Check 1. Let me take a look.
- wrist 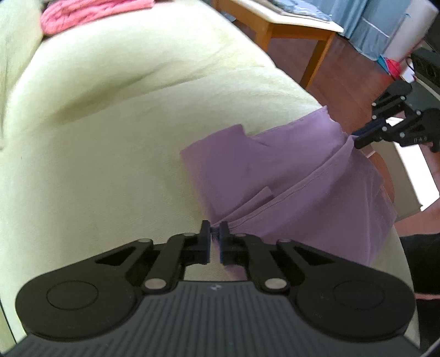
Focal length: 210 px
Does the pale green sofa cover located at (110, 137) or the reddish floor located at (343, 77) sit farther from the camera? The reddish floor.
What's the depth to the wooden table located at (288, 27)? Roughly 47.1 cm.
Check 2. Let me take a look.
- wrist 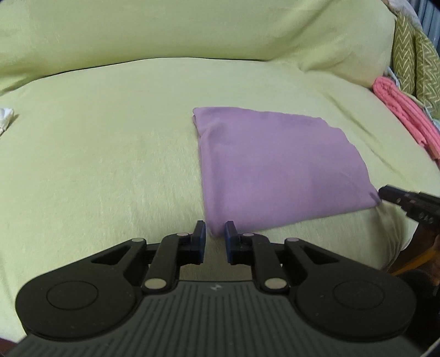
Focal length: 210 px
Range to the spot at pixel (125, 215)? Roughly 19.8 cm.
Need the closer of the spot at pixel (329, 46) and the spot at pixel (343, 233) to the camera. The spot at pixel (343, 233).
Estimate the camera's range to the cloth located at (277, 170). Roughly 22.3 cm.
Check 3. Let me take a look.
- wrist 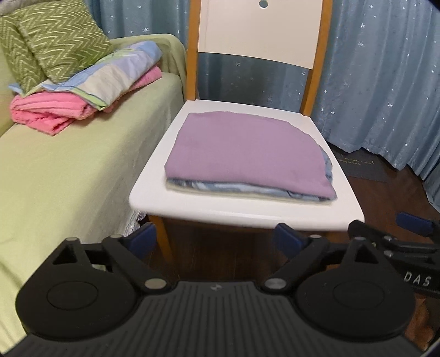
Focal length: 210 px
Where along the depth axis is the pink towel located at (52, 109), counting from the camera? Roughly 37.9 cm.
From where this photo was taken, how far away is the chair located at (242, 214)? Roughly 29.2 cm.
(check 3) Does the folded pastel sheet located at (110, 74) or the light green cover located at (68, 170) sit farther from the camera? The folded pastel sheet.
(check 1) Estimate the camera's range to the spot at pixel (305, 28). Roughly 48.9 cm.
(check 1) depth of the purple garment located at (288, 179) Roughly 21.2 cm.
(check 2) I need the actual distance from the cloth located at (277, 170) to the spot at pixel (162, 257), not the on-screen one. Roughly 17.8 cm.
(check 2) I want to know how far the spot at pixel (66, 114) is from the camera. Roughly 29.9 cm.
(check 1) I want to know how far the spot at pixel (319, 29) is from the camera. Roughly 50.3 cm.
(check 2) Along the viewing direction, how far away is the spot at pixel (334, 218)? Roughly 21.2 cm.
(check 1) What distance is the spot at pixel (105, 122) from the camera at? Roughly 22.8 cm.
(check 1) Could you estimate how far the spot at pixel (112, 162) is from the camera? Roughly 20.7 cm.
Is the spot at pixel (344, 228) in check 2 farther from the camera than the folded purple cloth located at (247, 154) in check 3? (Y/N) N.
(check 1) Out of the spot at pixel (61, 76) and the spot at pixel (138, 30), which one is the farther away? The spot at pixel (138, 30).
